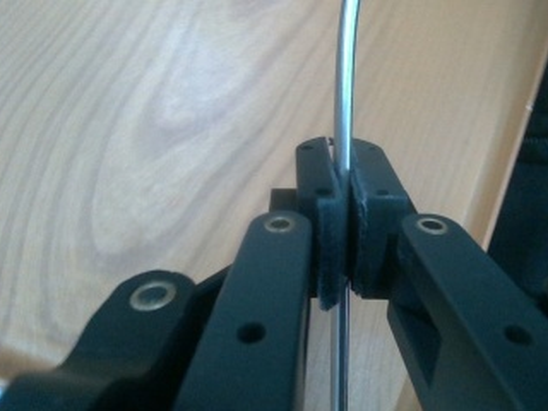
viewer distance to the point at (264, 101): 163 mm.
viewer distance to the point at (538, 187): 177 mm.
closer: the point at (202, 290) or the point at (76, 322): The point at (202, 290).
